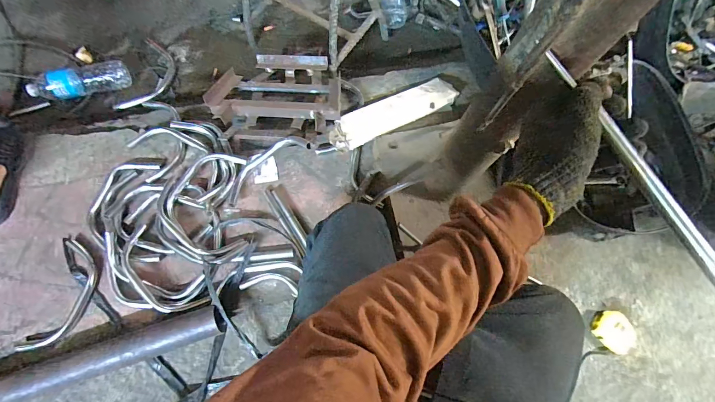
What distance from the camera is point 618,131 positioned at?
32.8 cm

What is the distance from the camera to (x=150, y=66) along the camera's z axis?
1.082 metres

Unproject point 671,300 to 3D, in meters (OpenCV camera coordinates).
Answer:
(0.690, 0.219, 0.771)

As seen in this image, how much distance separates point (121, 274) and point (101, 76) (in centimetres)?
63.9

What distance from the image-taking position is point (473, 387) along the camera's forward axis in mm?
457

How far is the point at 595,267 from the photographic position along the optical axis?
2.544 feet

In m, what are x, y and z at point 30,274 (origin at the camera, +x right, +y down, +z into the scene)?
(-0.722, 0.162, 0.749)

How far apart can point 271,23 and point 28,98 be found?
2.511ft

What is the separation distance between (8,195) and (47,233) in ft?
0.410

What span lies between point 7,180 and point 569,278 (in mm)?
1281

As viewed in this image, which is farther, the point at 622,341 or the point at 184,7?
the point at 184,7

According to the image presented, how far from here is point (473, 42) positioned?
892 mm

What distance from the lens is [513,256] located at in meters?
0.294

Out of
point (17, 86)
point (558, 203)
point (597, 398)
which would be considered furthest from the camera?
point (17, 86)

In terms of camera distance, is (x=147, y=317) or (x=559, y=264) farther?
(x=559, y=264)

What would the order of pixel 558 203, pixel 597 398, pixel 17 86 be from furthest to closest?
pixel 17 86 > pixel 597 398 > pixel 558 203

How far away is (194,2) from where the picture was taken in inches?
45.63

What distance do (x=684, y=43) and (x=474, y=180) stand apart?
0.776 metres

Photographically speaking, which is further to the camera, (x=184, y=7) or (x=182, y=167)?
(x=184, y=7)

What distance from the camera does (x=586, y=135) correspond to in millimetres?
292

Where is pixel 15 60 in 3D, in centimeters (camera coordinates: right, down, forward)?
(-102.8, -42.2, 101.8)

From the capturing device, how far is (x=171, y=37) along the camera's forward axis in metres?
1.164

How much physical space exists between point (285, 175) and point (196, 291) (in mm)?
321
